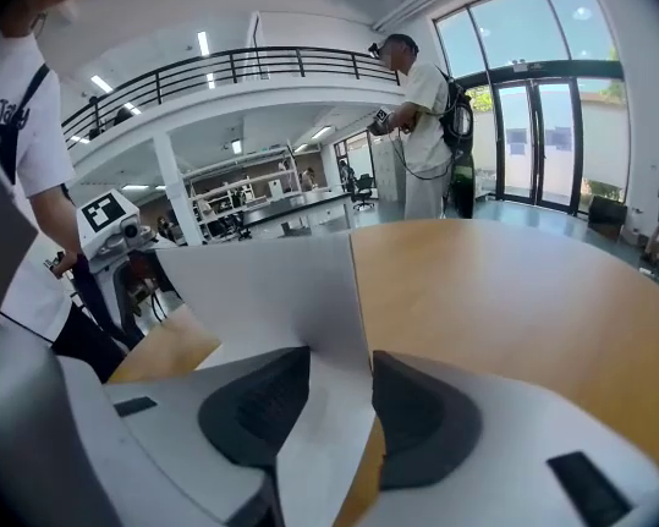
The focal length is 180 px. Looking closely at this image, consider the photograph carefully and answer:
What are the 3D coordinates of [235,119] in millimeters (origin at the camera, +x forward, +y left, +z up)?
(2814, 1856, 2762)

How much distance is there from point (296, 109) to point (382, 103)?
1816 mm

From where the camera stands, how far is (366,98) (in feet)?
9.60

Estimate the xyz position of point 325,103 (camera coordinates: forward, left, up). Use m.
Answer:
(2.795, 0.109, 2.991)

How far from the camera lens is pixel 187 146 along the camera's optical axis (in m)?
3.07

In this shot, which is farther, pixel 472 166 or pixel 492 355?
pixel 472 166

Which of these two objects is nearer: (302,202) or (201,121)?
(302,202)

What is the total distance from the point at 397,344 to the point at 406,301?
2.63 inches

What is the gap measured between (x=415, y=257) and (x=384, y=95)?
15.129 ft

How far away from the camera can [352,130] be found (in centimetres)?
500.9

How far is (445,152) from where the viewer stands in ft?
2.51

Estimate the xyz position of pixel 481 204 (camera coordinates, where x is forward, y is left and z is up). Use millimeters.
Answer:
(2714, -2807, 1093)

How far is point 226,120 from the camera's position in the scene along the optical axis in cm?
272.8

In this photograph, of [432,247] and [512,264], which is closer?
[512,264]

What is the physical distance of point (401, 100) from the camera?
3203mm

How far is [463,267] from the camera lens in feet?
0.80

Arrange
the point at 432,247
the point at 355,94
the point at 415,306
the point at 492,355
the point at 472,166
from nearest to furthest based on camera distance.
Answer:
the point at 492,355 → the point at 415,306 → the point at 432,247 → the point at 472,166 → the point at 355,94

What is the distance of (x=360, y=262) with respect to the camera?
339mm

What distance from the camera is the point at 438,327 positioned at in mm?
169

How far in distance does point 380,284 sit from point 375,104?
457.5 cm

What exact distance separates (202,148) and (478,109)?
19.904 ft

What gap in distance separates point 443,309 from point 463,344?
51 millimetres

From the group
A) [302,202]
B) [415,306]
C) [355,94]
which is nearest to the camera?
[415,306]
